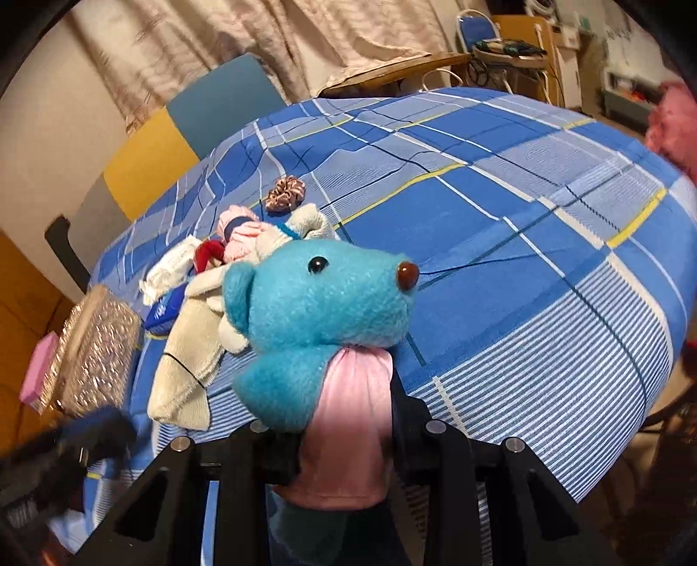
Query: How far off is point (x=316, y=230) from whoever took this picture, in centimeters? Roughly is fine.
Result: 17
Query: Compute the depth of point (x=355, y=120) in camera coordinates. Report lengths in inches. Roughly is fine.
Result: 16
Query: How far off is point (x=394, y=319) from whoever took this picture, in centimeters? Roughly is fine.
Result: 8
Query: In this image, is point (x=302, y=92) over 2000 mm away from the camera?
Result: No
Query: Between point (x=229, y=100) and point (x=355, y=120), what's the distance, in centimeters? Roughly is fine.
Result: 65
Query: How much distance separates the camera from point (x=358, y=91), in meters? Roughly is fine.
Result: 0.63
